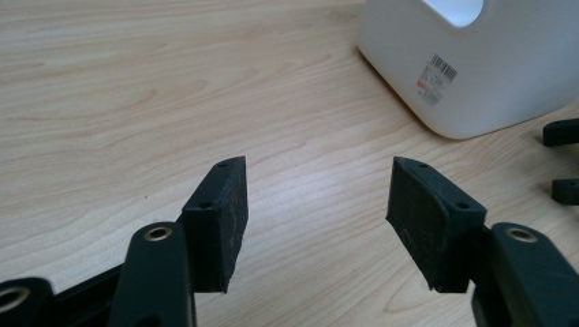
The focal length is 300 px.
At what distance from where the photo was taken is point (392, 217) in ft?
0.322

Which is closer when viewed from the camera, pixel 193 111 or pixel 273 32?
pixel 193 111

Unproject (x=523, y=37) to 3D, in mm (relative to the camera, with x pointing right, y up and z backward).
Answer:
(140, 76, -176)

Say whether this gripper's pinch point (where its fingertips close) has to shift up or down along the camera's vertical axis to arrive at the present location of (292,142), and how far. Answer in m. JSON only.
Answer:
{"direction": "up", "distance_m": 0.025}

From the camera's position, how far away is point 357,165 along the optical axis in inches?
9.16

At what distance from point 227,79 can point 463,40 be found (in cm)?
18.7

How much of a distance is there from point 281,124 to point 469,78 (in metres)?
0.142

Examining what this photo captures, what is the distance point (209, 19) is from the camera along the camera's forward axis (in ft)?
1.037

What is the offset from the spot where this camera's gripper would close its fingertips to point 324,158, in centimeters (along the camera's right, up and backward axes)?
(1.7, 1.2, -11.9)

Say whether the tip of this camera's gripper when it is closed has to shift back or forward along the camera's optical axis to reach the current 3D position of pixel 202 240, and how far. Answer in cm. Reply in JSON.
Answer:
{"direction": "back", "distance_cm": 4.2}

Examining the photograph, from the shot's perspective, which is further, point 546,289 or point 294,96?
point 294,96

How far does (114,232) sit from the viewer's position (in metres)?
0.176

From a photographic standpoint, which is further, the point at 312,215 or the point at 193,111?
the point at 193,111

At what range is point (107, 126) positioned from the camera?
8.58 inches

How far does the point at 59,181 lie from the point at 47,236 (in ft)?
0.121

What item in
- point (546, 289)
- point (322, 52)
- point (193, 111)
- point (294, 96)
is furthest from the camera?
point (322, 52)

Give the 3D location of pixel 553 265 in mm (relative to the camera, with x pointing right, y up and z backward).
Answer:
(50, -19, -56)

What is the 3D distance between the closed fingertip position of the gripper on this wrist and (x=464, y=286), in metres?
0.058

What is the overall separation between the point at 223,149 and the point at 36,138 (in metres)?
0.127

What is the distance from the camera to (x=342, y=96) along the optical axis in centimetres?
27.8

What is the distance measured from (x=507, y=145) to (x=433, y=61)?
0.120 metres

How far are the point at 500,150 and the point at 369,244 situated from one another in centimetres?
17.1

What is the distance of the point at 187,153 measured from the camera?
0.215 meters

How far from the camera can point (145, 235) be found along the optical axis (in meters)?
0.067

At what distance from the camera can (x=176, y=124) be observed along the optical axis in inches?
9.02

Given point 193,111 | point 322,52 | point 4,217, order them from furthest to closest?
point 322,52 > point 193,111 > point 4,217

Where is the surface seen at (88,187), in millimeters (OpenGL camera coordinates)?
(-130, -15, -189)
